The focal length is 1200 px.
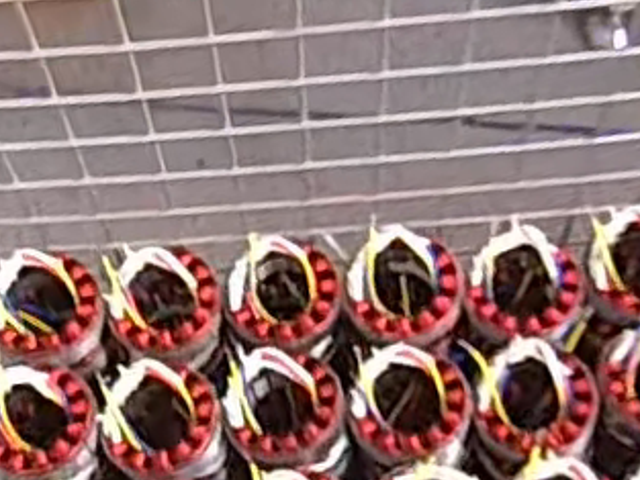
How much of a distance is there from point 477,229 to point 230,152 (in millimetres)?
208

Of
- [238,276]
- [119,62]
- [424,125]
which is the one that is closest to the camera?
[119,62]

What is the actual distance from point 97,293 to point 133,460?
0.434ft

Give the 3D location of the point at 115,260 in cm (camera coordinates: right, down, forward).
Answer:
(-15.6, 1.5, 91.0)

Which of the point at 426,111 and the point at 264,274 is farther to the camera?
the point at 264,274

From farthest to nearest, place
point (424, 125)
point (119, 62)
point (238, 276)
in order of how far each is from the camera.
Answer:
point (238, 276) > point (424, 125) > point (119, 62)

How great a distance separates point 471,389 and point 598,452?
11.6 cm

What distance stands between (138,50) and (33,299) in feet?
0.966

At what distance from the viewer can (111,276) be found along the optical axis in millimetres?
895

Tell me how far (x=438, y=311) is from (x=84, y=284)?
265 mm

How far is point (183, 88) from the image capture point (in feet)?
2.447

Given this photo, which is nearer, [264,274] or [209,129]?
[209,129]

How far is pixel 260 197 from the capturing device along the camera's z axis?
848mm

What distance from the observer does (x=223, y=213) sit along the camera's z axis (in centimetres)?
89.0

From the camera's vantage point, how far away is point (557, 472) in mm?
831

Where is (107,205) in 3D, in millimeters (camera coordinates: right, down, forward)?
(-151, -25, 848)

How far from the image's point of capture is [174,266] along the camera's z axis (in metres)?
0.905

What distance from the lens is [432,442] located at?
2.793 feet

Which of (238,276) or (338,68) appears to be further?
(238,276)

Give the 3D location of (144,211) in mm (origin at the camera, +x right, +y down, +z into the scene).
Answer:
(-125, -20, 852)

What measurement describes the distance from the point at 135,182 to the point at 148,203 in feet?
0.077

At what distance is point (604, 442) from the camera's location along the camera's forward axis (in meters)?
0.906

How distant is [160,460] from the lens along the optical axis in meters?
0.844
